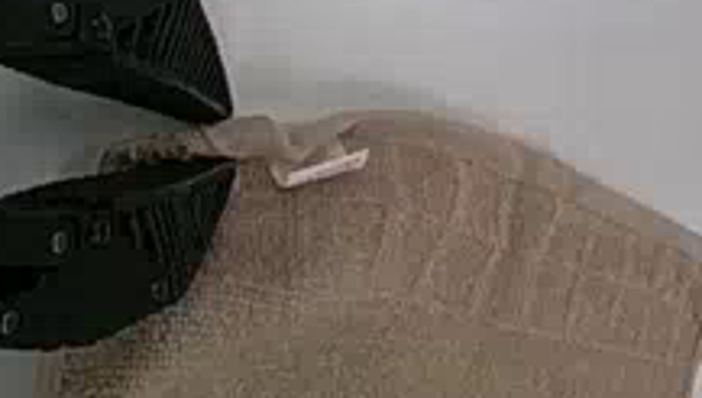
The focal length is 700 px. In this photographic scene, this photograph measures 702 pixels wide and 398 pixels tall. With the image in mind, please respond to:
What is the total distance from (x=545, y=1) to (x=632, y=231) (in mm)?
121

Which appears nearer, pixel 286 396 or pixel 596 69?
pixel 286 396

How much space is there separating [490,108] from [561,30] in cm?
5.3

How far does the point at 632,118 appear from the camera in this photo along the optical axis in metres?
0.315

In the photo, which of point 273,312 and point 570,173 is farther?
point 570,173

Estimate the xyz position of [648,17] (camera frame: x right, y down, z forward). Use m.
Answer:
(0.142, -0.087, 0.313)

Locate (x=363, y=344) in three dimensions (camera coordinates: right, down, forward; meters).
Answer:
(0.006, 0.050, 0.250)

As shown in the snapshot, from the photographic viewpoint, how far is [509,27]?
10.44 inches

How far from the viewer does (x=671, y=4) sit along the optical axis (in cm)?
32.2

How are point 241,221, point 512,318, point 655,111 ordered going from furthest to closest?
1. point 655,111
2. point 512,318
3. point 241,221

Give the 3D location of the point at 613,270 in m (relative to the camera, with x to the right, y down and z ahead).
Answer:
(0.122, 0.034, 0.317)

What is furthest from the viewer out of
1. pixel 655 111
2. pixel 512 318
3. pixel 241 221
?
pixel 655 111

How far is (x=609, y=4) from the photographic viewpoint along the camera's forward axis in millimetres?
296

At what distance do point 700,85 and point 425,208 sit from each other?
7.51 inches

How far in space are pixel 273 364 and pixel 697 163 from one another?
0.817 ft

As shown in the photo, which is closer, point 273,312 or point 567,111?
point 273,312

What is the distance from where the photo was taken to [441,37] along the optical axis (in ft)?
0.812

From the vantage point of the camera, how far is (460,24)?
252 millimetres

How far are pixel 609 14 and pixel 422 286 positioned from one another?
15.0cm

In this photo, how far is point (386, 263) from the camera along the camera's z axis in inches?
9.85

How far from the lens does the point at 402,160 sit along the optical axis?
24.7cm

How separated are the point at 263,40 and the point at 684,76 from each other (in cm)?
23.3

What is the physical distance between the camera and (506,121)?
0.270 meters
